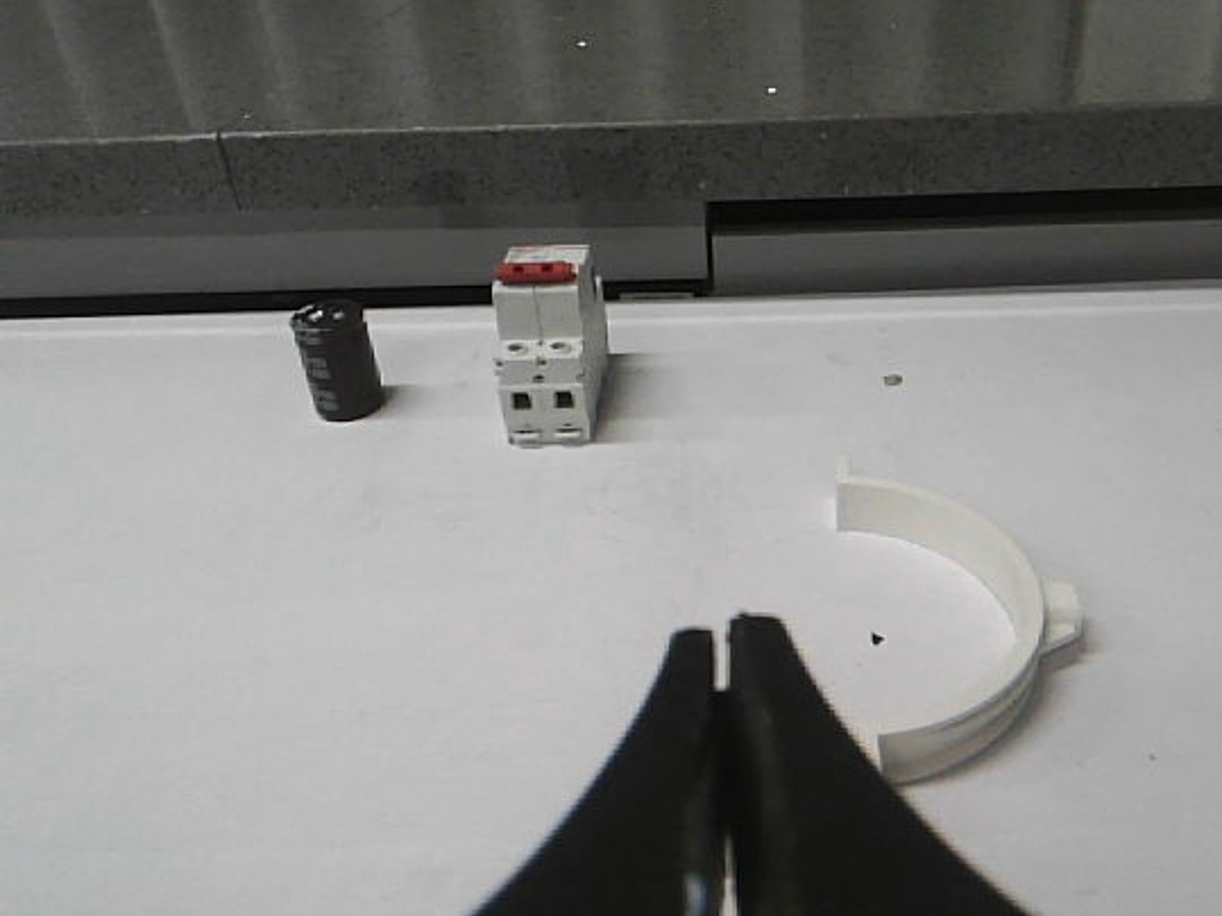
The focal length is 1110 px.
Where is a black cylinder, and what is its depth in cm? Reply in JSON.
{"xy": [329, 329], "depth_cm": 47.4}
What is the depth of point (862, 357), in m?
0.52
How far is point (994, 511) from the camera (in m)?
0.42
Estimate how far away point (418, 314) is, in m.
0.58
